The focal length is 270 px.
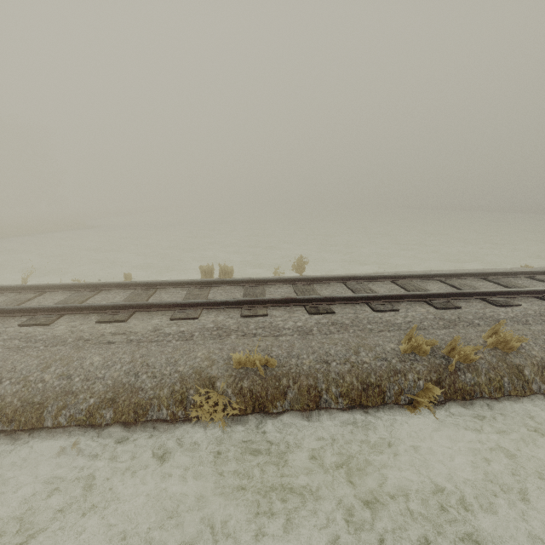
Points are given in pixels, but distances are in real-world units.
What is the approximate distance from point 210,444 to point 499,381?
4.62m

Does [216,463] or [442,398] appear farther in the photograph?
[442,398]

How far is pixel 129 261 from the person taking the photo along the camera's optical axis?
15859 mm

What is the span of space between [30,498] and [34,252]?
739 inches

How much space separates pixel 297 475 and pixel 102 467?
2.63 m

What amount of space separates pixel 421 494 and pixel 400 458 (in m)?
0.46

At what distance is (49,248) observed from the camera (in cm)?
1858

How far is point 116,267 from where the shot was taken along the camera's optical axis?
1446 centimetres

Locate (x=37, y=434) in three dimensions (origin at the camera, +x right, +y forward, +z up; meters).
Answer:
(-3.28, 3.79, -2.26)

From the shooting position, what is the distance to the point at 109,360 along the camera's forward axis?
4434 mm

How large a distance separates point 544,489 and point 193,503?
4.52 meters

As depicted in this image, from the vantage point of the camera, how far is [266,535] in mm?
3078

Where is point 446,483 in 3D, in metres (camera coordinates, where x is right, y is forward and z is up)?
(2.32, 3.62, -2.80)

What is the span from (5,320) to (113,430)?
3.76m

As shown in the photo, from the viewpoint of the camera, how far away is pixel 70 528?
3150mm

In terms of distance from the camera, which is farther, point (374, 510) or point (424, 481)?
point (424, 481)

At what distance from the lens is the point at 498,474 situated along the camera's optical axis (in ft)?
12.2

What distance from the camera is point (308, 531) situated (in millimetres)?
3107

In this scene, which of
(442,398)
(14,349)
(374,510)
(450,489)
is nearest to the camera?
(374,510)

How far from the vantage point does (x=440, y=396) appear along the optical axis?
4281mm

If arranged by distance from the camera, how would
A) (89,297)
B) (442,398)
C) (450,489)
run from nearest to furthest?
(450,489) < (442,398) < (89,297)

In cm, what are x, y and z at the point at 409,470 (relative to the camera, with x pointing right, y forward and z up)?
(190, 378, -275)

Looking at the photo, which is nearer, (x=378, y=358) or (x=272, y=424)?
(x=272, y=424)
